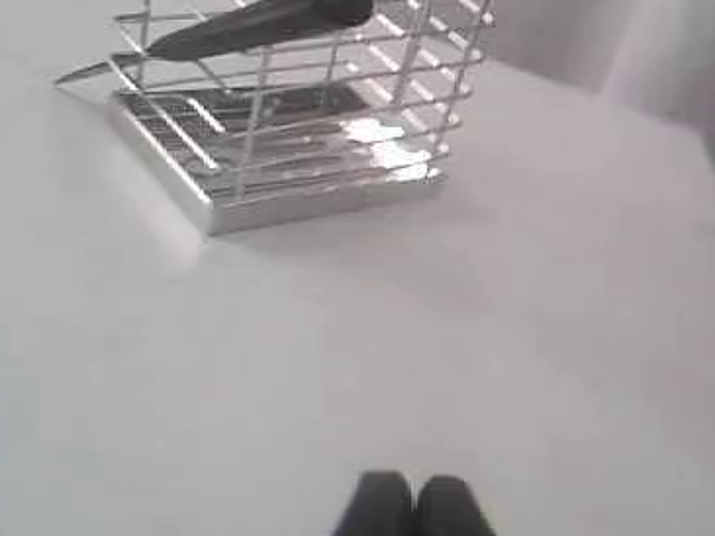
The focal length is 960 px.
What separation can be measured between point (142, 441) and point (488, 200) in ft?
0.896

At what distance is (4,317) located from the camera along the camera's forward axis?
1.182 ft

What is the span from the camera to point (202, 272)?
1.359ft

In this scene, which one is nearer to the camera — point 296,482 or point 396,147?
point 296,482

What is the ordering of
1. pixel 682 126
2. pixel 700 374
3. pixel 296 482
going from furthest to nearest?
pixel 682 126
pixel 700 374
pixel 296 482

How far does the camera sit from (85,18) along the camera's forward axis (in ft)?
1.911

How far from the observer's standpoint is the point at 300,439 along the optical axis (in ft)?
1.150

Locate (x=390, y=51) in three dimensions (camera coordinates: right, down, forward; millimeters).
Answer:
(24, -154, 691)

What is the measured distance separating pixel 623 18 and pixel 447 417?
1.591 ft

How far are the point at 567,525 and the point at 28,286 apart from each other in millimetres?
222

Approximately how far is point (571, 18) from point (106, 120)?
0.417m

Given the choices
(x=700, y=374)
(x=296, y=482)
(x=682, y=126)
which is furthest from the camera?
(x=682, y=126)

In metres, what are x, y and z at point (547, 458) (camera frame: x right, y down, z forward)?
(0.076, 0.076, 0.380)

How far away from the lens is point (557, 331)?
17.94 inches

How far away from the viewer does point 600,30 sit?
2.507ft

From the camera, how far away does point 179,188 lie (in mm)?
456

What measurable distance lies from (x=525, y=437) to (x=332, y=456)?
86 mm

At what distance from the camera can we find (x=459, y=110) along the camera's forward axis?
25.00 inches

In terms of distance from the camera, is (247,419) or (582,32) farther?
(582,32)

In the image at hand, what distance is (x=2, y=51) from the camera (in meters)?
0.521

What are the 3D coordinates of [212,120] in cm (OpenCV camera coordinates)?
(-7.1, -7.3, 48.5)

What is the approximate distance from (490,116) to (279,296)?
0.925 feet

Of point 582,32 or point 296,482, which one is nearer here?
point 296,482
